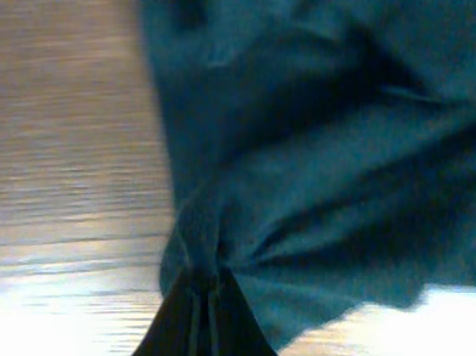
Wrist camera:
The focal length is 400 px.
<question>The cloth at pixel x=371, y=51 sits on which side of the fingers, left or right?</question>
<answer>Right, no doubt.</answer>
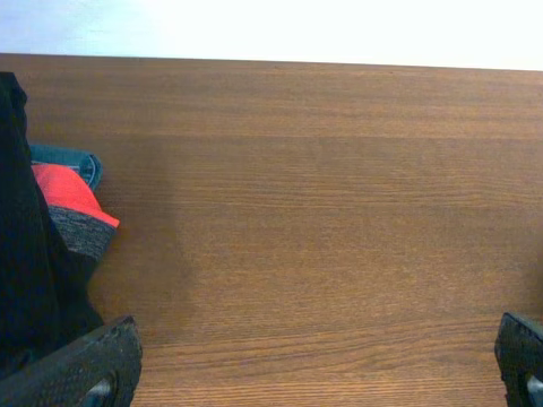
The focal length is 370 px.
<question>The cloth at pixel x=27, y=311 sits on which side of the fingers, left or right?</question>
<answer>Left, no doubt.</answer>
